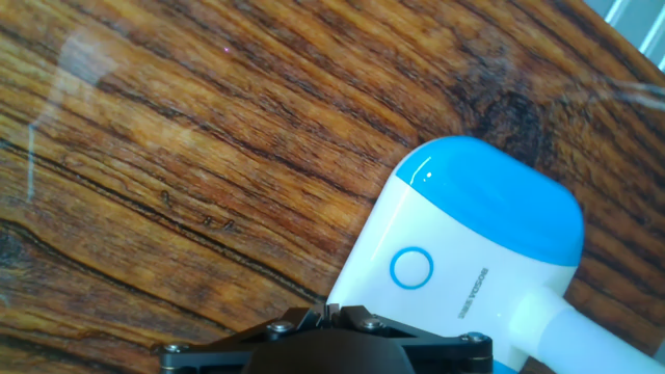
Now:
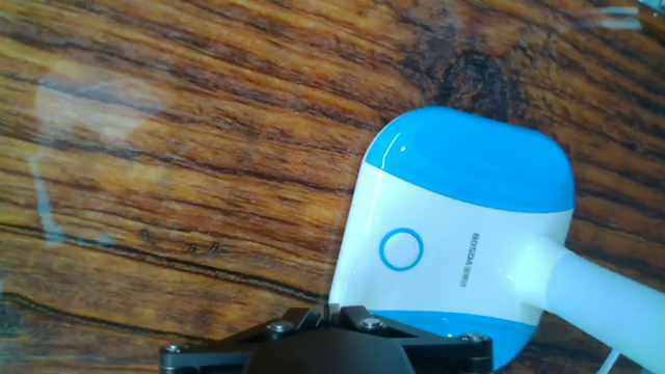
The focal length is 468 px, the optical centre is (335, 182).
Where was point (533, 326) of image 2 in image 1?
[515, 371]
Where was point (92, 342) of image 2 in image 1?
[85, 291]
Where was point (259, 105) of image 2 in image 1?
[306, 96]
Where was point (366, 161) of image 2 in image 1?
[395, 174]
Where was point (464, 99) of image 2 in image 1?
[499, 138]
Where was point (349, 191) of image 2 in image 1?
[371, 200]
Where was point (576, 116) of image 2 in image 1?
[596, 179]
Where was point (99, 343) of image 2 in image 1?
[91, 294]
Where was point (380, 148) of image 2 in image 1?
[412, 165]
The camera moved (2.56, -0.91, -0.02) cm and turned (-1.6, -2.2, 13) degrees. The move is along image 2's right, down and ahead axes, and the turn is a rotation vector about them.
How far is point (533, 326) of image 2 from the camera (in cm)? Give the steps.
Match in image 1: (515, 371)
Lens distortion: small
Without the rotation = (515, 371) rotated by (1.6, 2.2, -13) degrees = (571, 312)
Disparity in x = 571 - 533 = 38 px
Pixels from centre = 571 - 335 = 236 px
Depth = (focal length × move right - pixels from centre × move ahead) / disparity = (468 × 2.56 - 236 × (-0.02)) / 38 = (1198.08 - (-4.72)) / 38 = 1202.8 / 38 = 31.7 cm
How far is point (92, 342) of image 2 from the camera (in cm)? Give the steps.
Match in image 1: (85, 291)
Lens distortion: small
Without the rotation = (85, 291) rotated by (1.6, 2.2, -13) degrees = (138, 325)
Disparity in x = 138 - 92 = 46 px
Pixels from centre = 138 - 335 = -197 px
Depth = (focal length × move right - pixels from centre × move ahead) / disparity = (468 × 2.56 - (-197) × (-0.02)) / 46 = (1198.08 - 3.94) / 46 = 1194.14 / 46 = 26.0 cm
